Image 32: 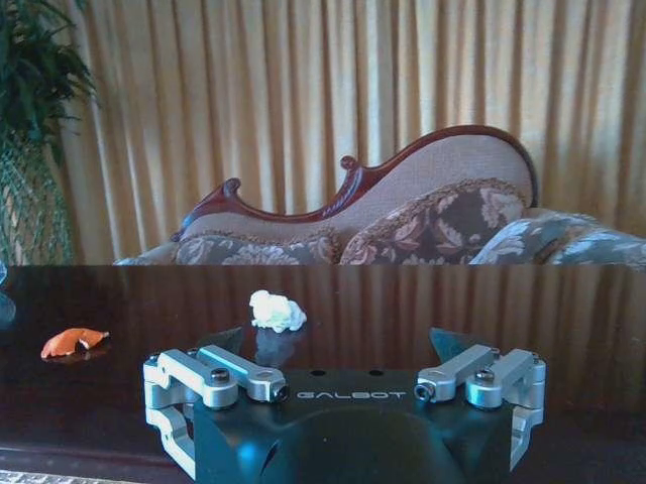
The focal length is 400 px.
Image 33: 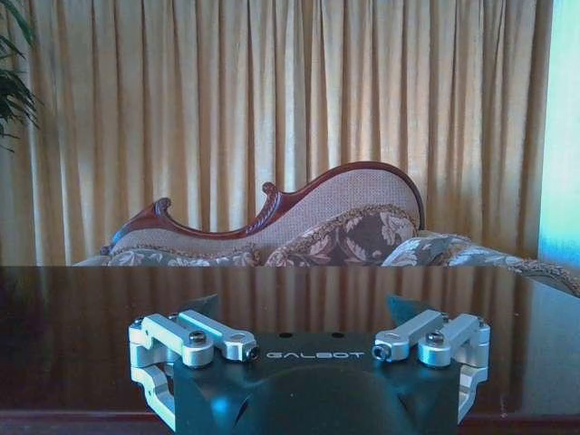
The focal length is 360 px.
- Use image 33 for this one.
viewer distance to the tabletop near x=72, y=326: 0.42 meters
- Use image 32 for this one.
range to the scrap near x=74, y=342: 0.42 meters
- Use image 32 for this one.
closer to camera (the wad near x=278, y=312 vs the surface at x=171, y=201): the wad near x=278, y=312
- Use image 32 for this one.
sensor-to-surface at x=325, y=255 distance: 1.67 meters
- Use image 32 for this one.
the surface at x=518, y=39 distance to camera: 2.06 meters
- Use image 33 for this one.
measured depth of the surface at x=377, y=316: 0.45 meters
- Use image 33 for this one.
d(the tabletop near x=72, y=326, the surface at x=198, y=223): 2.00 meters
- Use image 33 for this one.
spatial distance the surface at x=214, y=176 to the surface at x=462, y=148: 1.69 meters
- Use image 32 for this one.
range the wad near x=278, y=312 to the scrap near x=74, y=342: 0.22 meters
